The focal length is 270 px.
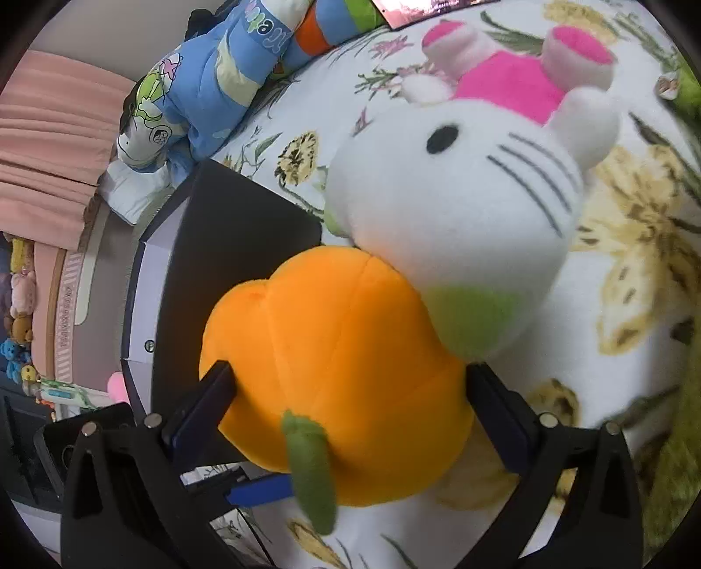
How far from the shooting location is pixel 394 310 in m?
0.084

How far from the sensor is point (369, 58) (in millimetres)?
238

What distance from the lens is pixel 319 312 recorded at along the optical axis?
3.30 inches

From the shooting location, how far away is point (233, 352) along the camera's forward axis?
9.4cm

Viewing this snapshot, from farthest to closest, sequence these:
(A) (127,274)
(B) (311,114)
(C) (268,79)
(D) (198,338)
(A) (127,274) > (C) (268,79) > (B) (311,114) > (D) (198,338)

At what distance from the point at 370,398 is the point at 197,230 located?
137 mm

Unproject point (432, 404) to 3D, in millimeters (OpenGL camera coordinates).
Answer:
(29, -42, -85)

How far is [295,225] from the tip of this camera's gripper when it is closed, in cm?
11.7

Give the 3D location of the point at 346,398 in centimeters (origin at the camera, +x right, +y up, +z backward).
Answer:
(-0.2, -3.6, -7.9)

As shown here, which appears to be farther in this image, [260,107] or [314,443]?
[260,107]

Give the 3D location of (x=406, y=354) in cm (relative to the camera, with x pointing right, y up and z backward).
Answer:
(1.8, -2.2, -8.4)

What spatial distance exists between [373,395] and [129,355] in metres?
0.433

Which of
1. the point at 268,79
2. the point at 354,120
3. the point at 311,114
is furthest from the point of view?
the point at 268,79

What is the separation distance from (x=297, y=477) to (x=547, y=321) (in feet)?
0.414

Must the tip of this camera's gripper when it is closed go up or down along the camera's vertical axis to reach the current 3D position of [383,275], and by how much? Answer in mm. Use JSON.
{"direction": "up", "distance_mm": 39}

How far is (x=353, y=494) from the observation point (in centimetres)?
8.2

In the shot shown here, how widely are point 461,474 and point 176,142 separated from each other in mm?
800

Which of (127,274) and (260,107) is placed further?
(127,274)

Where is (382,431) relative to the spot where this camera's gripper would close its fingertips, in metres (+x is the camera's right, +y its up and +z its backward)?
(0.009, -0.012, 0.050)

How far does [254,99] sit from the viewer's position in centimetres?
44.6

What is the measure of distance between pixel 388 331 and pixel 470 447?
0.093 m

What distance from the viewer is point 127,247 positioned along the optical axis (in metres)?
0.771

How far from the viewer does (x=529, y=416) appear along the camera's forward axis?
0.063 metres

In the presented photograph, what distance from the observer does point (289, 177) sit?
0.897 ft

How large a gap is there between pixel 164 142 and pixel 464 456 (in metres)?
0.716

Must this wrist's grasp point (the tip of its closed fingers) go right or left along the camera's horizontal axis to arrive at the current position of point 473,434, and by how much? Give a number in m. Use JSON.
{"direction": "right", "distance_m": 0.062}

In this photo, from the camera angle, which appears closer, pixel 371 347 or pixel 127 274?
pixel 371 347
